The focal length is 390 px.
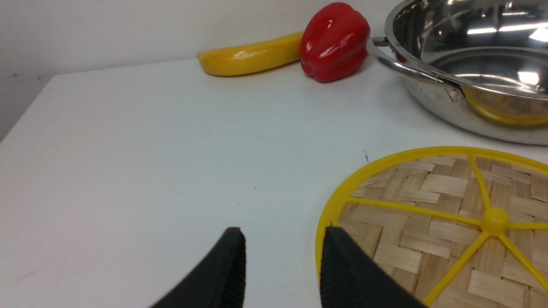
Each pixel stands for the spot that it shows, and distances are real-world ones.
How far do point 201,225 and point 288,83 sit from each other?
0.241 meters

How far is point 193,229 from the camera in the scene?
0.314 m

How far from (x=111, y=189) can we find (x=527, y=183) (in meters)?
0.353

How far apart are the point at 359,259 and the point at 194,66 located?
1.629 ft

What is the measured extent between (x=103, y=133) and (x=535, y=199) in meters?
0.415

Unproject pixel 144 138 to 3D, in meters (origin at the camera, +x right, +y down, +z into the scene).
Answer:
(-0.142, -0.022, 0.418)

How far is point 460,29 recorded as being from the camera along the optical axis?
466 mm

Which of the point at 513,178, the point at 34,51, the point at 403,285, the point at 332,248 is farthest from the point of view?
the point at 34,51

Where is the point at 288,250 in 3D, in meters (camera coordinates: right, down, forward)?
(0.009, 0.069, 0.291)

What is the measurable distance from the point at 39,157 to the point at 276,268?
0.946 feet

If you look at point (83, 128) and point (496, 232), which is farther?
point (83, 128)

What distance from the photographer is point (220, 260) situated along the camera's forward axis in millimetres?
92

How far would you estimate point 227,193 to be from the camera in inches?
13.51

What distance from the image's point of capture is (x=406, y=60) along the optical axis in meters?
0.350

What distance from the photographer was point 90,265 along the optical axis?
29.4 cm

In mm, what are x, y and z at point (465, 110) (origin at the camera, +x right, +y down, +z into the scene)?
(164, -42, 337)

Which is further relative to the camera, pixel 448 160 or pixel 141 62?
pixel 141 62

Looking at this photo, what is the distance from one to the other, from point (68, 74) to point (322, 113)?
374mm

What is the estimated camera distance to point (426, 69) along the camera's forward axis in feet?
1.094

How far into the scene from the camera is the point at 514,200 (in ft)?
0.949

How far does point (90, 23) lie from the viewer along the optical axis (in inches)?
20.13

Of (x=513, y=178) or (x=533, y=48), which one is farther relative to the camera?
(x=533, y=48)

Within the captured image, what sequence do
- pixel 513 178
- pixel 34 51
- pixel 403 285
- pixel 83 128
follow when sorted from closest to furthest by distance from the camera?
1. pixel 403 285
2. pixel 513 178
3. pixel 83 128
4. pixel 34 51
